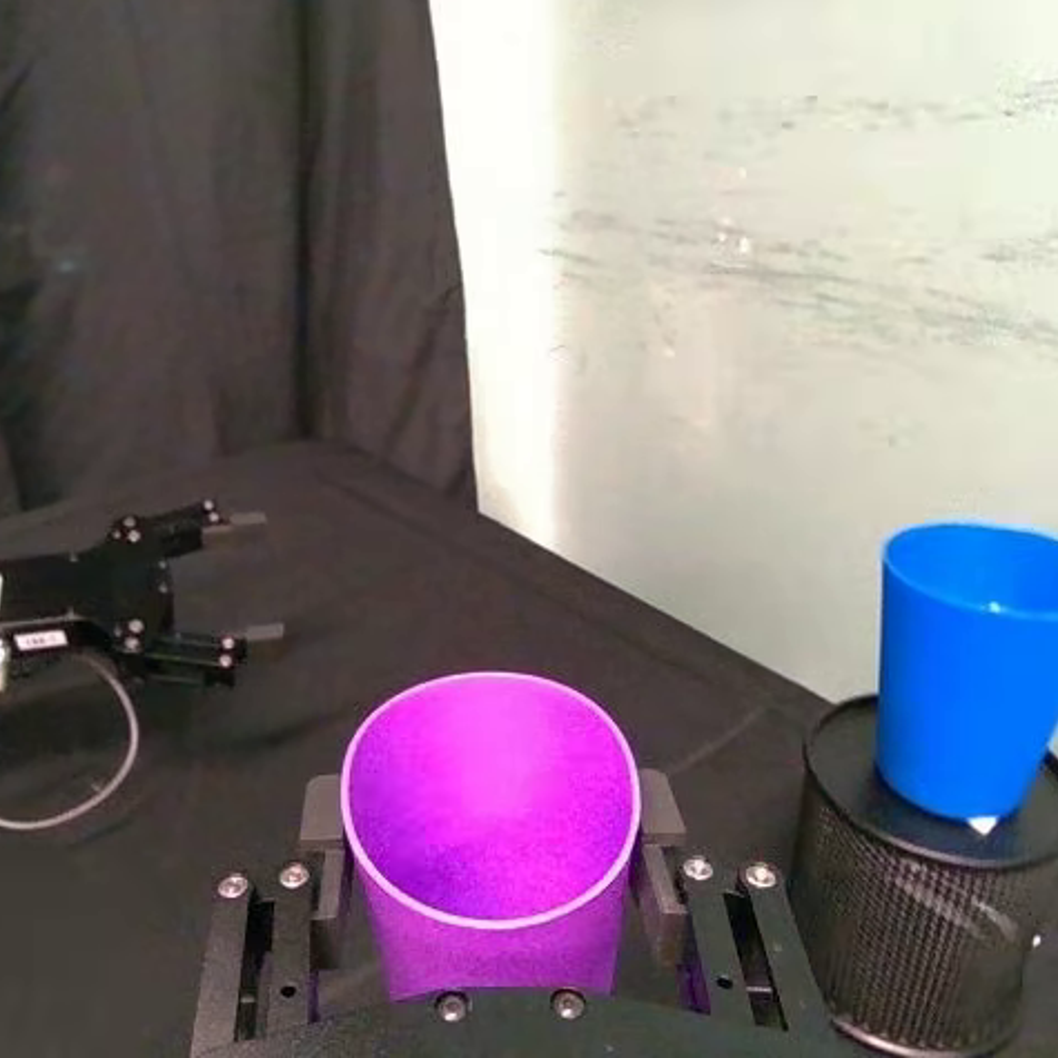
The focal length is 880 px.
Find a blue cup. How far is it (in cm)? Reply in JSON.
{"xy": [996, 613], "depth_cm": 24.1}
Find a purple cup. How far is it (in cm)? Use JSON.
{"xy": [493, 807], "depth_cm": 17.7}
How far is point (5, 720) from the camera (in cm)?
52.1
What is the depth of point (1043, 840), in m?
0.270
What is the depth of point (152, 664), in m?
0.407
